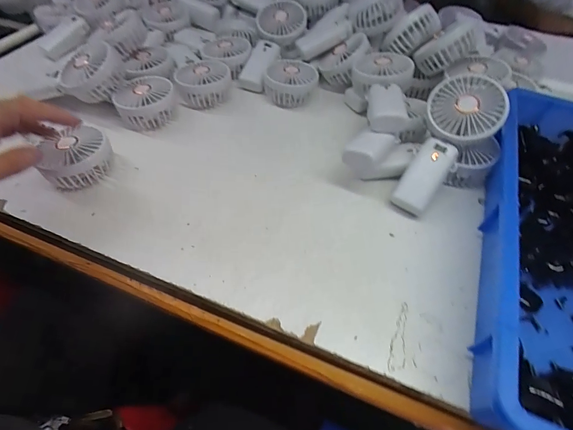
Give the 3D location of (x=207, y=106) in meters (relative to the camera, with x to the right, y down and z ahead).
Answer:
(-0.132, -0.180, 0.538)

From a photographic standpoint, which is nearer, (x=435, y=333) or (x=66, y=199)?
(x=435, y=333)

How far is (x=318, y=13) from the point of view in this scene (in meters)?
0.64

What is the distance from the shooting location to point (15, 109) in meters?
0.30

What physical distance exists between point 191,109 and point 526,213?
1.638 ft

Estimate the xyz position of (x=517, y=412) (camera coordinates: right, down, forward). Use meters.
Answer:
(0.150, 0.128, 0.211)

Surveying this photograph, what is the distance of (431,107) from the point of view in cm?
40.8

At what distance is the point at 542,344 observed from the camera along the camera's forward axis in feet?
1.01

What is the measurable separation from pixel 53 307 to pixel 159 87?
35.3 cm

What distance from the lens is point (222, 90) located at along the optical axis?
528mm

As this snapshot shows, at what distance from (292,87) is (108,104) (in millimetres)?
281

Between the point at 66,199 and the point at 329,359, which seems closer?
the point at 329,359

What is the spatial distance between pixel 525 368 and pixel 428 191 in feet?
0.69

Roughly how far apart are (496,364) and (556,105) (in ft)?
1.25

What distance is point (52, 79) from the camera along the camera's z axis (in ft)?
1.60

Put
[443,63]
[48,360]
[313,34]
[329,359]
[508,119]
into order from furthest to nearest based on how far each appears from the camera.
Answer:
1. [313,34]
2. [443,63]
3. [48,360]
4. [508,119]
5. [329,359]

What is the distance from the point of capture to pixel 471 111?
0.39 m

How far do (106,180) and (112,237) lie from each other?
0.277ft

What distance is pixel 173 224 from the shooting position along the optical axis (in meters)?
0.40

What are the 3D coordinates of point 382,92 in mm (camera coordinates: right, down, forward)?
(133, -170, 449)

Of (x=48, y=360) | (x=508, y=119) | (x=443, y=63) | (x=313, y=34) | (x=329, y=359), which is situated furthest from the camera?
(x=313, y=34)

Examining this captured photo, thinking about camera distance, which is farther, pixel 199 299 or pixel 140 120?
pixel 140 120

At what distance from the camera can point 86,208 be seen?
0.40 meters
